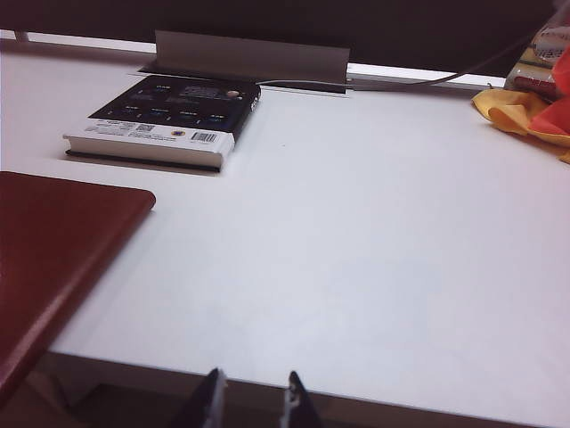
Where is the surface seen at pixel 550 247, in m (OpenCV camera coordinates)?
(0.236, 0.031, 0.369)

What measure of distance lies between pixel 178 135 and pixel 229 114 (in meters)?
0.090

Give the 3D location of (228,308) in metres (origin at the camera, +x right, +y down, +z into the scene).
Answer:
(-0.043, 0.067, 0.285)

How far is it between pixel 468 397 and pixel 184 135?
372mm

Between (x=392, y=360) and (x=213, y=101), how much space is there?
423 millimetres

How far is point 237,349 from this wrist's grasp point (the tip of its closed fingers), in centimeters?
17.1

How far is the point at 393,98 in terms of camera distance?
69.7 cm

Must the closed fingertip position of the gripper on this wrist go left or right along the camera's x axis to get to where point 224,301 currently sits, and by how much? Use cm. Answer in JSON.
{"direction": "left", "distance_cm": 3.8}

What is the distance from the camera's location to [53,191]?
35.1 cm

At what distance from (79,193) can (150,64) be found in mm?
497

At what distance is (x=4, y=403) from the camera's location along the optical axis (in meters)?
0.205

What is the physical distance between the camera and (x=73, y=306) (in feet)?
0.865

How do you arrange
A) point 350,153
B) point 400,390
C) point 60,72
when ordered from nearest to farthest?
point 400,390 → point 350,153 → point 60,72

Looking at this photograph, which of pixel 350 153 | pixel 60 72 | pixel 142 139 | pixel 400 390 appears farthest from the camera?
pixel 60 72

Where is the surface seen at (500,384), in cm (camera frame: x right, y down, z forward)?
(12.9, 10.5, 24.8)

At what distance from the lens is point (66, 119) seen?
0.535 m

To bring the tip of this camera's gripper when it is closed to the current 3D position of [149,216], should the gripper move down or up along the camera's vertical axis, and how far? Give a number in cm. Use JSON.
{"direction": "up", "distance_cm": 3.4}

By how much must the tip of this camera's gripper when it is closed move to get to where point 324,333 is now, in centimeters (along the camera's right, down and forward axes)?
(3.2, 4.4, 17.6)

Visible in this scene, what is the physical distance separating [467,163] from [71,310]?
45.1 centimetres

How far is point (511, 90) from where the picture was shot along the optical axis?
67.7 cm

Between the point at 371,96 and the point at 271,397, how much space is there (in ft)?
1.877

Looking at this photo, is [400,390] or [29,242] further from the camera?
[29,242]

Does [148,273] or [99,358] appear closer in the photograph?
[99,358]

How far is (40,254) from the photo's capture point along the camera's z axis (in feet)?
0.932

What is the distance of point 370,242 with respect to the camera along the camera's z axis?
35.7 cm

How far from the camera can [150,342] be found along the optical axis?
258mm
